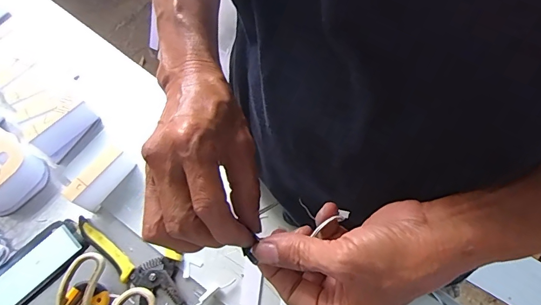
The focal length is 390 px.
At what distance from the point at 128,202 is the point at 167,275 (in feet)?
0.366

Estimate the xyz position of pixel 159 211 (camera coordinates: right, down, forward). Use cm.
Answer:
(-7.3, 4.0, 25.9)

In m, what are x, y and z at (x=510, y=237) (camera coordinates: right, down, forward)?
(0.142, 0.050, 0.218)

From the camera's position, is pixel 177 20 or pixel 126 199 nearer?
pixel 177 20

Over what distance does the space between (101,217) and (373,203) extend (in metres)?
0.360

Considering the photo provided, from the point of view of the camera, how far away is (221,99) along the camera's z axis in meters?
0.277

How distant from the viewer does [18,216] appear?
1.651ft

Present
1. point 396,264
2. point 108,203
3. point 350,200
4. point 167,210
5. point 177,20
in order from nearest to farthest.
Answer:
point 396,264 → point 167,210 → point 350,200 → point 177,20 → point 108,203

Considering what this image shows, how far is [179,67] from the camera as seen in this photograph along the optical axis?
12.07 inches

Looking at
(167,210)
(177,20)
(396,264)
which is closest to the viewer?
(396,264)

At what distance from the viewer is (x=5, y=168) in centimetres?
48.1

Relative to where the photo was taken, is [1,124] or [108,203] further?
[1,124]

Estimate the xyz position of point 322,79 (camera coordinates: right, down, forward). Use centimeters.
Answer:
(3.5, -4.9, 25.9)

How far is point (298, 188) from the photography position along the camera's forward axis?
1.073 feet

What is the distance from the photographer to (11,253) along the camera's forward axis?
477 mm

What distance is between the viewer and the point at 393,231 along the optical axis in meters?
0.224

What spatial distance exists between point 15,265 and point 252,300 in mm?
281

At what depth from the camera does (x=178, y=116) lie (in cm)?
25.5

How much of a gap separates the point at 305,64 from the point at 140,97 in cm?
41.9

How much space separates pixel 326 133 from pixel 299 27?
73 millimetres

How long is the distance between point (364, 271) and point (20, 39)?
1.963ft

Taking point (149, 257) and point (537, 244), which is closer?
point (537, 244)

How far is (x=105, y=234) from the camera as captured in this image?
475 mm
